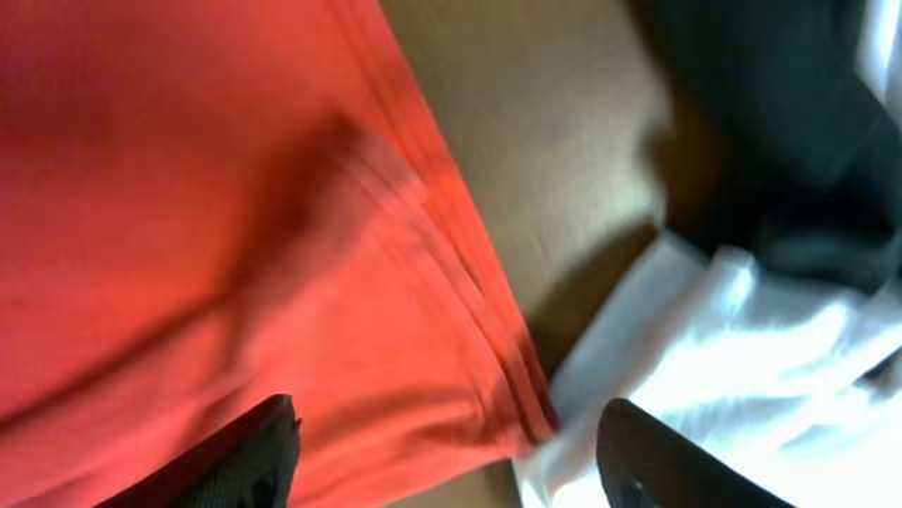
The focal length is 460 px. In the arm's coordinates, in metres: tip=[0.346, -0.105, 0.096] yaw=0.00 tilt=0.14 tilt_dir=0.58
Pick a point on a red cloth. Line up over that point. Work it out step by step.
Red cloth: pixel (248, 258)
Spot straight below the gripper: (420, 251)
Offset right in the image ≈ -0.069 m
Offset up in the image ≈ -0.001 m
Image right, in the arm's axes = (cos(yaw), sin(yaw)) = (cos(0.00), sin(0.00)) = (1.000, 0.000)
Image up, in the arm's axes = (-sin(yaw), cos(yaw)) = (0.000, 1.000)
Move = offset right · image right + offset up · image up = -0.069 · (1.000, 0.000) + (-0.001) · (0.000, 1.000) = (-0.069, -0.001) m
Target = tip + move = (0.346, -0.105) + (-0.069, -0.001) = (0.277, -0.106) m
Distance to move = √((-0.069)² + (-0.001)²) = 0.069 m
Lined up already (within 0.02 m)? 0.069 ≥ 0.02, so no
